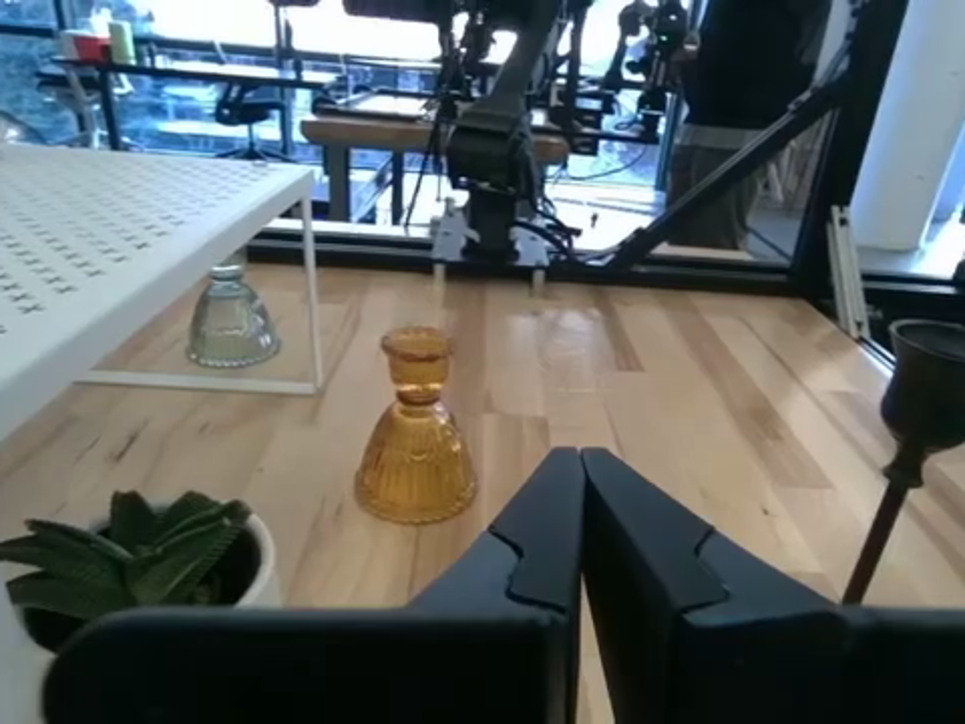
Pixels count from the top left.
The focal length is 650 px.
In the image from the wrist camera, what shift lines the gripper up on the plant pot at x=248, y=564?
Left 11 cm, then down 8 cm.
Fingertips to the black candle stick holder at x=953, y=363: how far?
12 cm.
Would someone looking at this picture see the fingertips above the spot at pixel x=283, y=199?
No.
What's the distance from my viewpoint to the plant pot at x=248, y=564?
22 cm.
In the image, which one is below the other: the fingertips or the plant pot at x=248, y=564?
The plant pot at x=248, y=564.
